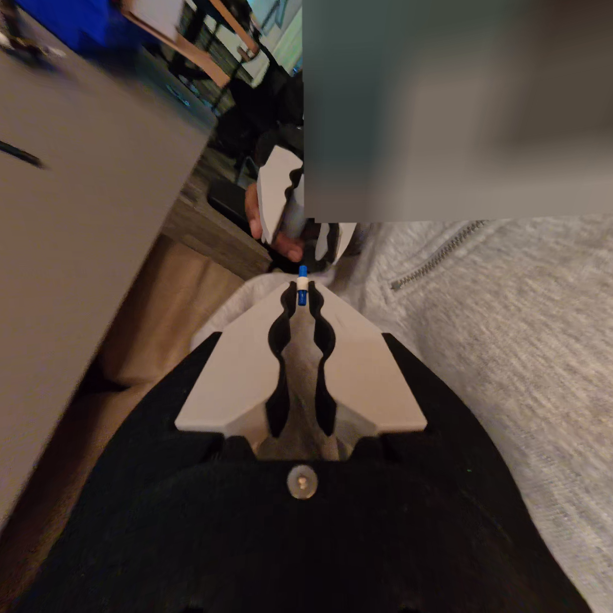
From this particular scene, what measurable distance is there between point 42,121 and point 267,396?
283 millimetres

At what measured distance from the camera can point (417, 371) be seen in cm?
7.9

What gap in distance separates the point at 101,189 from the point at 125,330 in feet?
0.367

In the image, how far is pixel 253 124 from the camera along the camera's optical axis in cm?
173.9

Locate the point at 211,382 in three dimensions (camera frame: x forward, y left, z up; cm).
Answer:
(7.5, 2.8, -2.2)

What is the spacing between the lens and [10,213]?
0.478ft

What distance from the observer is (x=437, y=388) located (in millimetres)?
74

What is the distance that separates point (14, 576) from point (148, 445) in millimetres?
132

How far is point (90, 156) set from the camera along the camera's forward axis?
8.30 inches

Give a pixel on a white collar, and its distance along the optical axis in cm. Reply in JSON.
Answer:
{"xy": [302, 286], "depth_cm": 14.1}

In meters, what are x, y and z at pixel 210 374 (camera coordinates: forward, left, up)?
(0.078, 0.029, -0.020)

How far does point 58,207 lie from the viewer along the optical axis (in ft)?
0.551

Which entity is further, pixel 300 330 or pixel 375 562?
pixel 300 330

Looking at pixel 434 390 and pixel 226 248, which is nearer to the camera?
pixel 434 390

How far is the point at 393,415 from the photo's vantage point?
2.63 inches

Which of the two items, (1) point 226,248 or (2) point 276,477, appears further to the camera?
(1) point 226,248

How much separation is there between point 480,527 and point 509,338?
93 mm

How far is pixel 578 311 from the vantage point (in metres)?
0.101
